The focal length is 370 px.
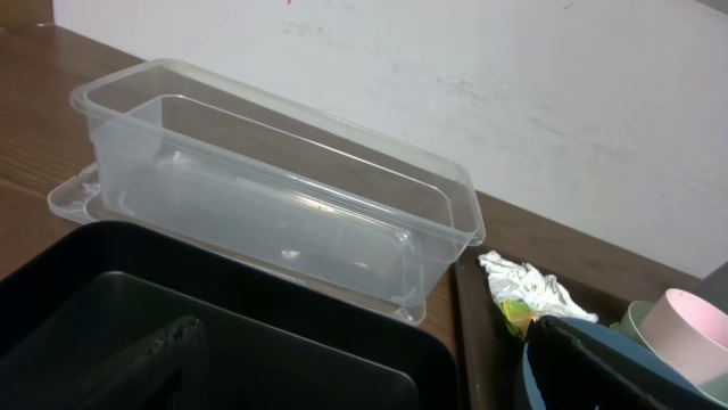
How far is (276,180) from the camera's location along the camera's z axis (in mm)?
265

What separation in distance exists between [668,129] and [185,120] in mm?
664

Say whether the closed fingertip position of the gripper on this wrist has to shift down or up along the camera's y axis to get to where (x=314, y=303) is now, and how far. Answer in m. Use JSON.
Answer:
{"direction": "down", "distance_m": 0.037}

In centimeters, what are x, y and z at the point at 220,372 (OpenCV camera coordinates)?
(-9.4, 10.7, 23.6)

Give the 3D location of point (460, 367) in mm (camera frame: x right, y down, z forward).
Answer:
(78, 135, 308)

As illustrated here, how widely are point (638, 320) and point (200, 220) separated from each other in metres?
0.434

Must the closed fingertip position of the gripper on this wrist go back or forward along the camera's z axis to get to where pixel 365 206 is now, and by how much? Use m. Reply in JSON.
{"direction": "forward", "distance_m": 0.174}

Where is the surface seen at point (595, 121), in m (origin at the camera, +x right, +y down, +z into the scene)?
(0.348, -0.129, 0.557)

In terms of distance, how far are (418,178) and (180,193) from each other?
0.228 meters

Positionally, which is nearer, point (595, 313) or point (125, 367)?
point (125, 367)

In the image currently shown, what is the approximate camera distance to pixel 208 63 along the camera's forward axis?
0.587 m

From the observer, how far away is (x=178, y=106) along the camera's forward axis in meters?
0.373

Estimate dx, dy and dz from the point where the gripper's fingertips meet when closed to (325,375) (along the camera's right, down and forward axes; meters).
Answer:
(-0.028, 0.086, 0.166)

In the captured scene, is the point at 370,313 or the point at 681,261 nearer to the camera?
the point at 370,313

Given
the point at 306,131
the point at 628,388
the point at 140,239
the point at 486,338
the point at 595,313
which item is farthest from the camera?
the point at 595,313

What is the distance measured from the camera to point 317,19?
535 millimetres

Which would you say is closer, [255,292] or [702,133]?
[255,292]

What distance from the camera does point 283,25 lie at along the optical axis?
0.544 meters

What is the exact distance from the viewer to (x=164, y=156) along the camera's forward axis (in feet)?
0.876

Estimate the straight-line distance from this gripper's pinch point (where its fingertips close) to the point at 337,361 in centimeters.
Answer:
19.6

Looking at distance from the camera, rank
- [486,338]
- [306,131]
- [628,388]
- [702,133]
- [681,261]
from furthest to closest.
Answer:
1. [681,261]
2. [702,133]
3. [306,131]
4. [486,338]
5. [628,388]

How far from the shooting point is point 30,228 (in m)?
0.273

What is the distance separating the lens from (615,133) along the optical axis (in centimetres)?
56.2

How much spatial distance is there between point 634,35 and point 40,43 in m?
0.826

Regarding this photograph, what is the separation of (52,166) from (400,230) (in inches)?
12.66

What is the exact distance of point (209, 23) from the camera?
1.822 feet
